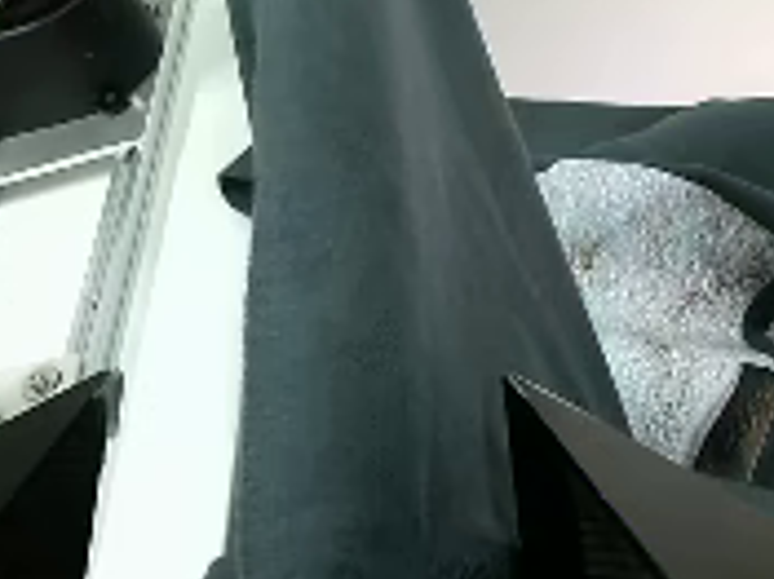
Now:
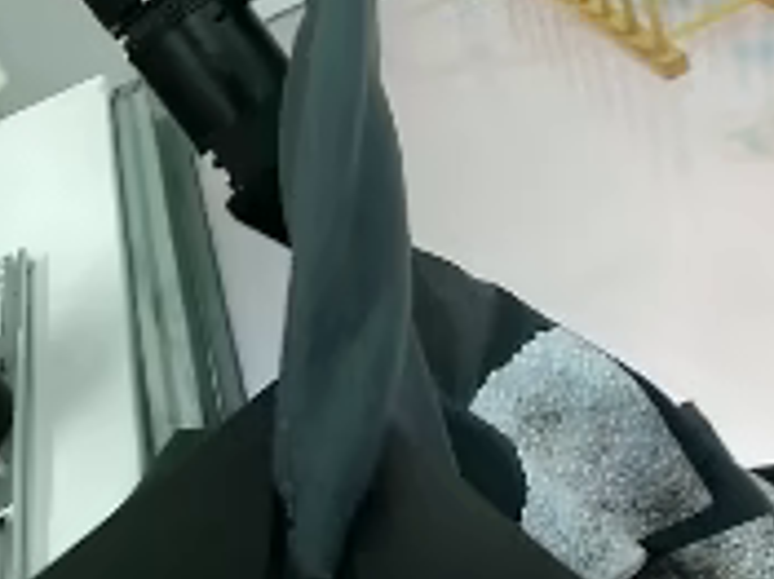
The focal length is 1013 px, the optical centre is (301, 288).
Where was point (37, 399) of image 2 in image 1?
[187, 49]
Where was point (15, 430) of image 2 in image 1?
[160, 74]
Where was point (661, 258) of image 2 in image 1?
out of view
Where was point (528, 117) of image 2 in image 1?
out of view
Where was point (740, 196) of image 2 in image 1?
out of view
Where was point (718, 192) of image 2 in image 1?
out of view
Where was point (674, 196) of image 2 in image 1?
out of view
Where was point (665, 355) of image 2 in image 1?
out of view
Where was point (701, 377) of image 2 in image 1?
out of view
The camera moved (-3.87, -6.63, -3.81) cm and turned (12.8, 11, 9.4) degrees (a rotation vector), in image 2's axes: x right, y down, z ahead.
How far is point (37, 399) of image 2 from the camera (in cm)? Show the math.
Match in image 1: (187, 49)
Lens distortion: small
Without the rotation = (187, 49) rotated by (-12.8, -11, -9.4) degrees = (-31, 312)
Parallax in y = 312 − 399 = -87 px
Pixels from centre = 312 − 288 = 24 px
Depth = (focal length × move down − pixels from centre × move ahead) ÷ parallax = (1013 × (-6.63) − 24 × (-3.81)) ÷ (-87) = (-6716.19 − (-91.44)) ÷ (-87) = -6624.75 ÷ (-87) = 76.1 cm
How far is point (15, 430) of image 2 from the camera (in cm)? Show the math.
Match in image 1: (160, 74)
Lens distortion: small
Without the rotation = (160, 74) rotated by (-12.8, -11, -9.4) degrees = (-57, 341)
Parallax in y = 341 − 430 = -89 px
Pixels from centre = 341 − 288 = 53 px
Depth = (focal length × move down − pixels from centre × move ahead) ÷ parallax = (1013 × (-6.63) − 53 × (-3.81)) ÷ (-89) = (-6716.19 − (-201.93)) ÷ (-89) = -6514.26 ÷ (-89) = 73.2 cm
